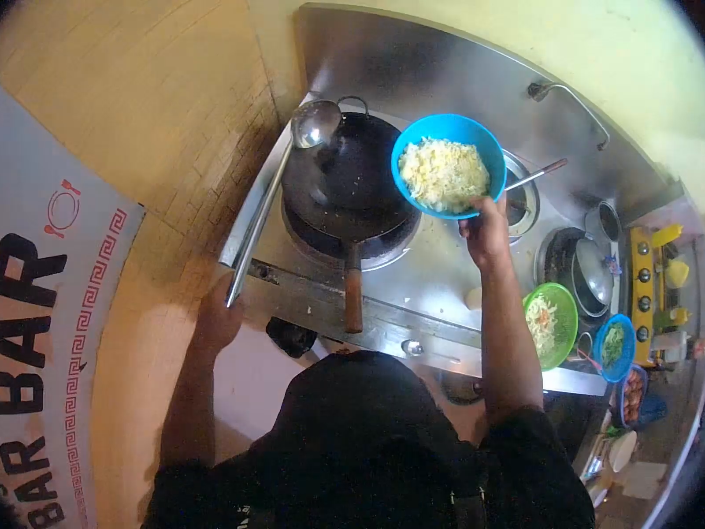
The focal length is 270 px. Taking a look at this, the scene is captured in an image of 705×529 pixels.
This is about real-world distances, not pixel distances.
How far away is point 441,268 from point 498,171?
0.378 m

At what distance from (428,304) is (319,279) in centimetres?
29.2

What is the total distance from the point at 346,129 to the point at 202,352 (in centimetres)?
63.1

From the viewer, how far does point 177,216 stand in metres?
0.719

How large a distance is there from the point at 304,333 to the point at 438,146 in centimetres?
91.2

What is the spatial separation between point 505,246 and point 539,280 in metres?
0.491

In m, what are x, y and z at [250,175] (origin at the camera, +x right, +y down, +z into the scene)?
(-0.439, -0.384, 1.066)

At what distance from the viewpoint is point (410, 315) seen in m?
0.677

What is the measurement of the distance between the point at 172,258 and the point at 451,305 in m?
0.871

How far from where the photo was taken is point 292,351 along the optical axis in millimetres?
1123

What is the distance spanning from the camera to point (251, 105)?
83.7 cm

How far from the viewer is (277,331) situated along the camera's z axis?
1.103 metres

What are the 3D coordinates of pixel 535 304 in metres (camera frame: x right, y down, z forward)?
(0.527, 0.116, 0.647)

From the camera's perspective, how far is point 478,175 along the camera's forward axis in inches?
15.27

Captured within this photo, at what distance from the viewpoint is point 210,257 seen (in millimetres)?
979

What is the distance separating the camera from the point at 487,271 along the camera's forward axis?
14.40 inches

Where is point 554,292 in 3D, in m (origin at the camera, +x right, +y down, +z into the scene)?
(0.566, 0.079, 0.602)

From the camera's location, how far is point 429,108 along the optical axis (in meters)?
0.793
